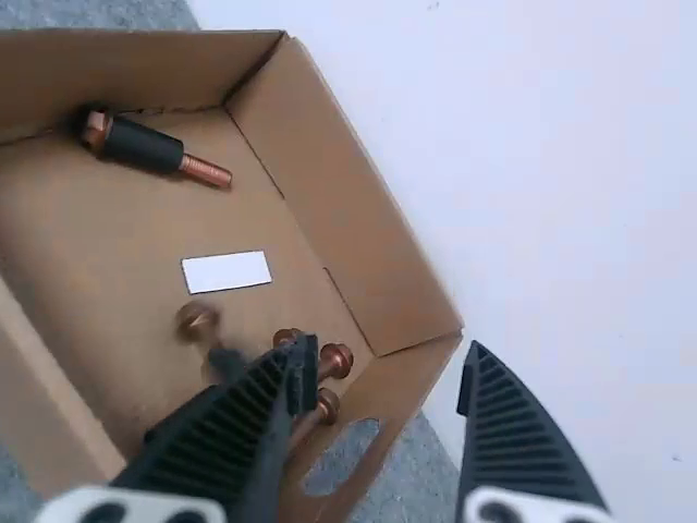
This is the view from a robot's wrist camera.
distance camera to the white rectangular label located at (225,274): 25.0 centimeters
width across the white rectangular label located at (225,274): 1.9 centimeters
